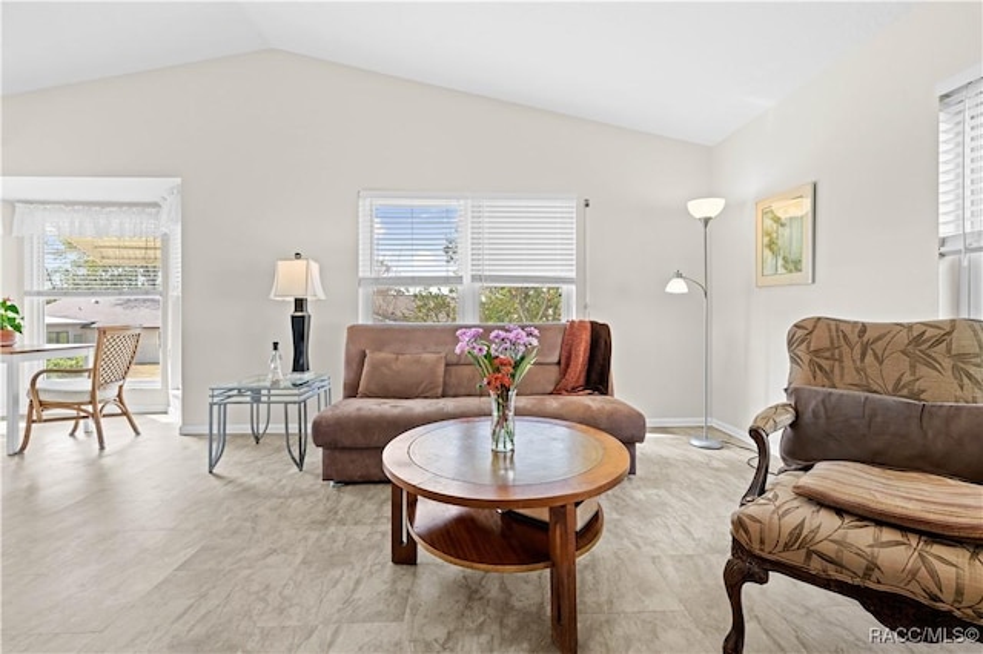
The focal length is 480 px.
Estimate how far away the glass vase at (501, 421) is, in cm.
191.5
